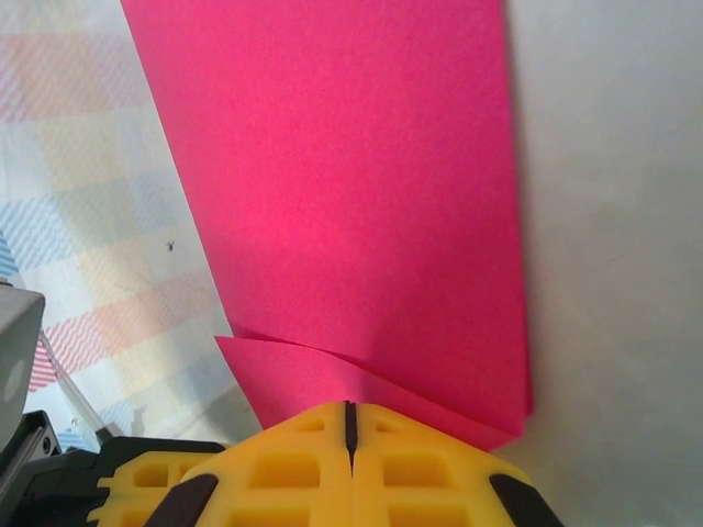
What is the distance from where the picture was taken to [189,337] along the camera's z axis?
0.171m

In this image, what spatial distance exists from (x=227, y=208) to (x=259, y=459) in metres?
0.062

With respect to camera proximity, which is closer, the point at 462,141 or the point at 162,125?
the point at 462,141

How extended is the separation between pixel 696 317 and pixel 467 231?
0.030 meters

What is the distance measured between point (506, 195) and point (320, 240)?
1.57 inches

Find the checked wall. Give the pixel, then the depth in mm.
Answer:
(77, 165), 192 mm

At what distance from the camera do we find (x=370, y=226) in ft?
0.255

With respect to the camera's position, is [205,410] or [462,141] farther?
[205,410]

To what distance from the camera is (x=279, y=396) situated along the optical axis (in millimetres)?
121

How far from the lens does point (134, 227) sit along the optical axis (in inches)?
6.66

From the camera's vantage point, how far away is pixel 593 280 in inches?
2.23

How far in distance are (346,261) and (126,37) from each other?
0.094 metres

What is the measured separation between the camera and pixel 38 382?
0.569 metres

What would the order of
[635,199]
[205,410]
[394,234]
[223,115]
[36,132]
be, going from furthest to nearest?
[36,132], [205,410], [223,115], [394,234], [635,199]

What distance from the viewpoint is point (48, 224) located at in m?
0.281

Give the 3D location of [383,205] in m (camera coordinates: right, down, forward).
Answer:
(0.006, -0.010, 0.074)

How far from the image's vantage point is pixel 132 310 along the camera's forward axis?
0.704ft

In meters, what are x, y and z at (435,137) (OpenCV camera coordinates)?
(0.013, -0.019, 0.064)
